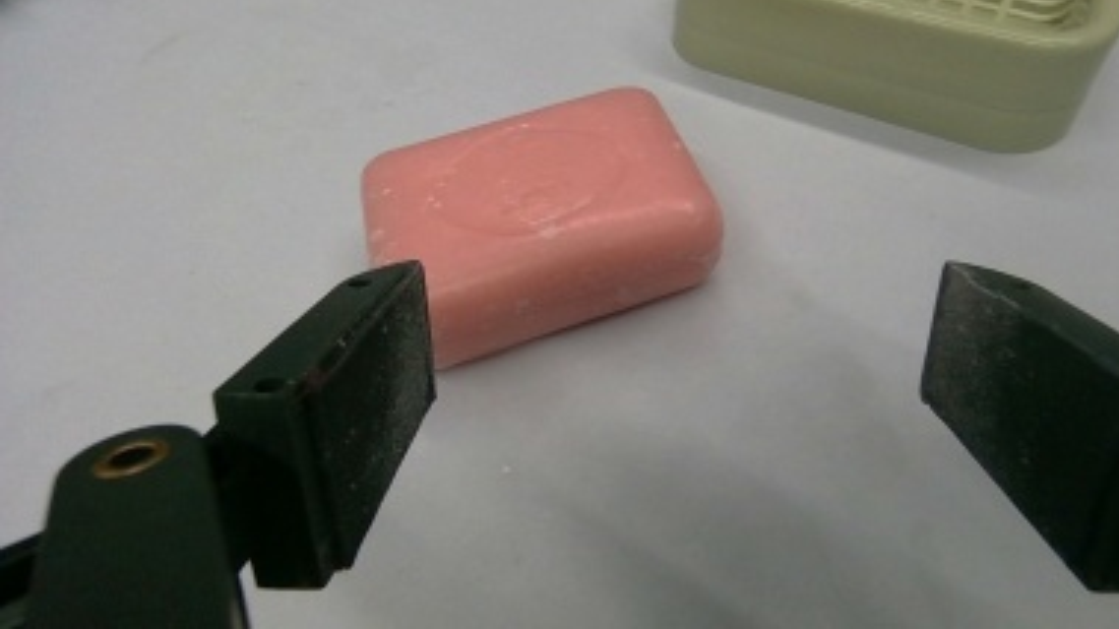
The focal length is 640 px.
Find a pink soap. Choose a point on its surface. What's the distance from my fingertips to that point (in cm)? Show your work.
Where the fingertips would meet: pixel (675, 311), depth ≈ 11.2 cm
Pink soap: pixel (541, 217), depth ≈ 13.8 cm
Ahead = object depth - fingertip depth = 13.8 - 11.2 = 2.6 cm
Right of the fingertips ≈ -2.7 cm
Down from the fingertips ≈ -1.9 cm
Straight-line distance = √(ahead² + right² + down²) = √(2.6² + (-2.7)² + (-1.9)²) = 4.2 cm
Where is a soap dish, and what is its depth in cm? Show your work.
Position in the image: (907, 16)
Opposite edges: (674, 36), (1117, 36)
Span in pixels = 1117 - 674 = 443 px
Actual span ≈ 11.8 cm
Distance = focal length · actual span / span in pixels = 640 · 11.8 / 443 = 17.0 cm
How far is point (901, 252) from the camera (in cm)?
16.0
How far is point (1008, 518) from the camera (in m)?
0.121
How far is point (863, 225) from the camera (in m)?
0.166
